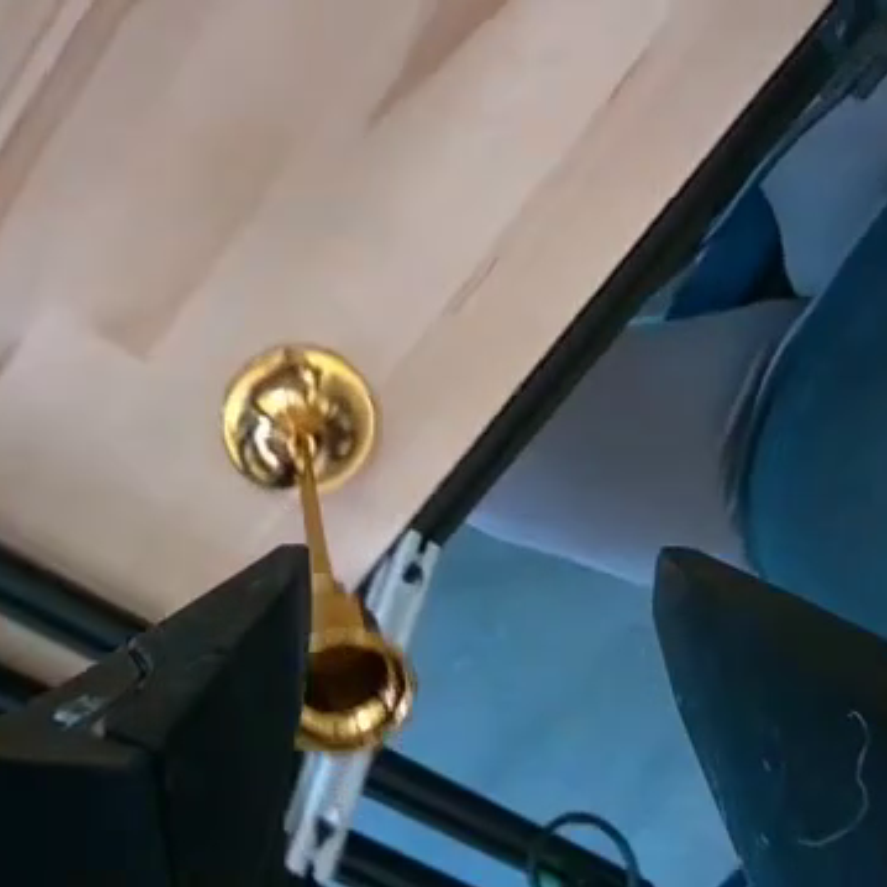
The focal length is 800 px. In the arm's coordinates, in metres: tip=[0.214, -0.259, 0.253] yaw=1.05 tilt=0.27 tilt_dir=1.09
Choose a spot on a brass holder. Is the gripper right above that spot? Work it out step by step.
Brass holder: pixel (300, 421)
Spot straight below the gripper: (278, 309)
Offset right in the picture: about 0.005 m
Offset up in the picture: about -0.048 m
Picture right, in the arm's axes = (cos(yaw), sin(yaw)) = (cos(1.05), sin(1.05)) = (0.498, 0.867)
Picture up, in the arm's axes = (-sin(yaw), cos(yaw)) = (-0.867, 0.498)
Move = offset right * picture right + offset up * picture up = 0.005 * (0.498, 0.867) + (-0.048) * (-0.867, 0.498) = (0.044, -0.020) m
Goal = tip + move = (0.214, -0.259) + (0.044, -0.020) = (0.258, -0.279) m
Length of the move = sqrt(0.044^2 + (-0.020)^2) = 0.048 m
Lined up (within 0.02 m)? 0.048 >= 0.02, so no
